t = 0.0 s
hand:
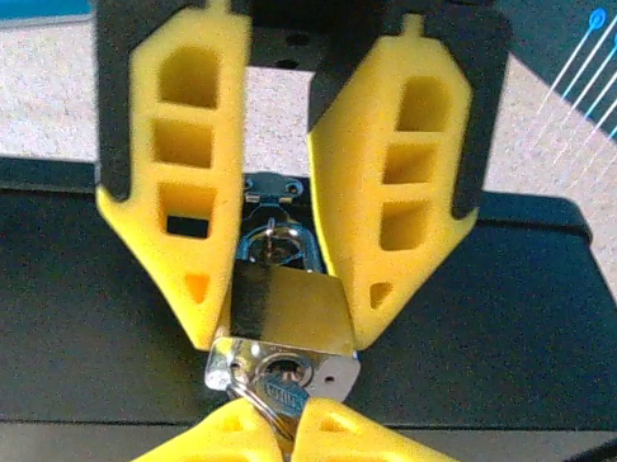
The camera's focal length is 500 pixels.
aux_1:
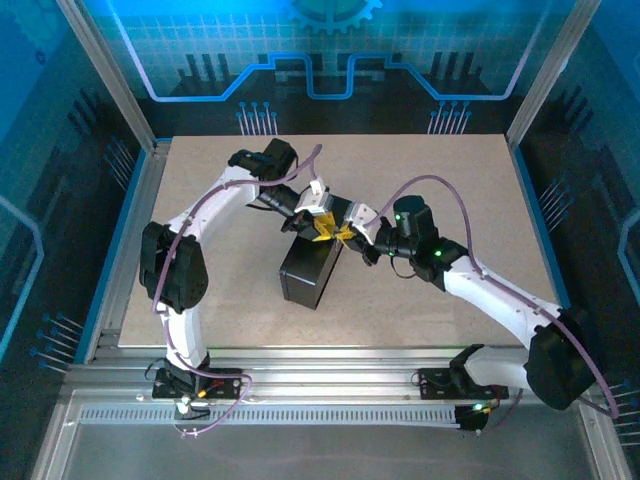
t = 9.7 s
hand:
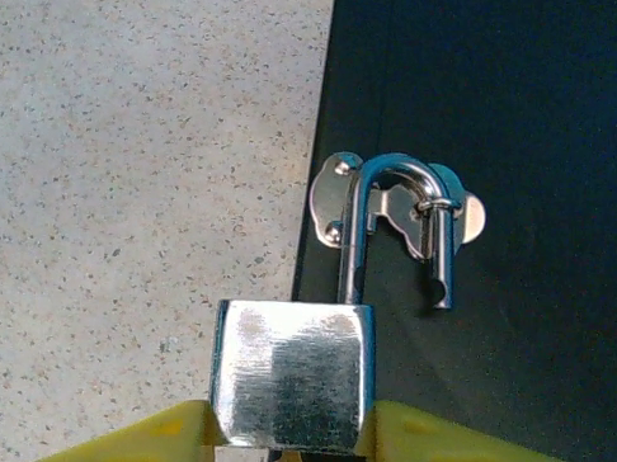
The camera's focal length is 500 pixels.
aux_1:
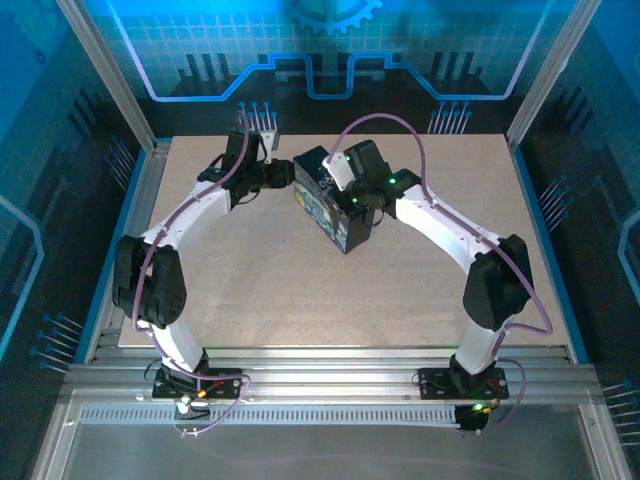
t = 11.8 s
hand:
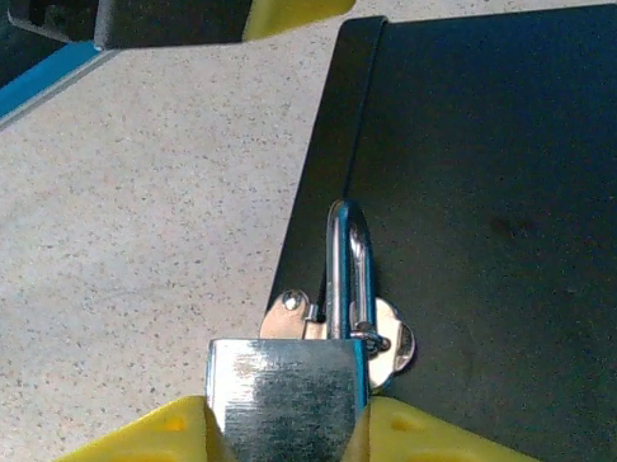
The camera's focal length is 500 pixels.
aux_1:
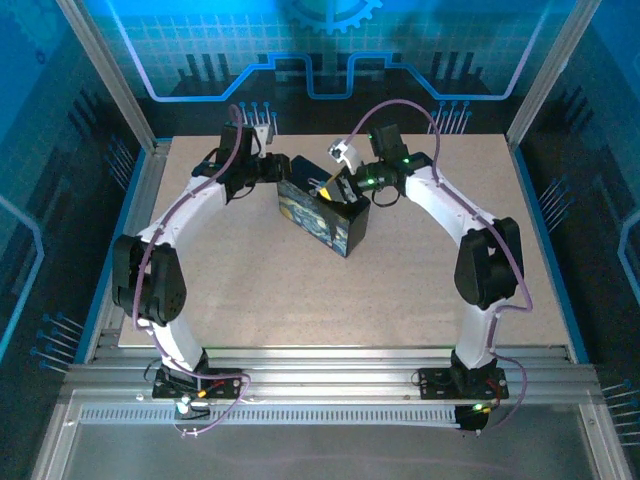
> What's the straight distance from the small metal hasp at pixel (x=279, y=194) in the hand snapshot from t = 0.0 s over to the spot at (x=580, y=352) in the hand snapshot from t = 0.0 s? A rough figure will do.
~4 inches
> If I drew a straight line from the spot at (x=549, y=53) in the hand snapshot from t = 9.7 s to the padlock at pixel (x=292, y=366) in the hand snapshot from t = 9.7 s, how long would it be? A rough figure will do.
About 4 inches, straight-line.
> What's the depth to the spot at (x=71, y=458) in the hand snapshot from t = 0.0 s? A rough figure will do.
Close to 5 inches.
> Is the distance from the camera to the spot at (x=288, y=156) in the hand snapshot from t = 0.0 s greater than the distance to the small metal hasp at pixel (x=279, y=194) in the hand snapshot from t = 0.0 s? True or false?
True
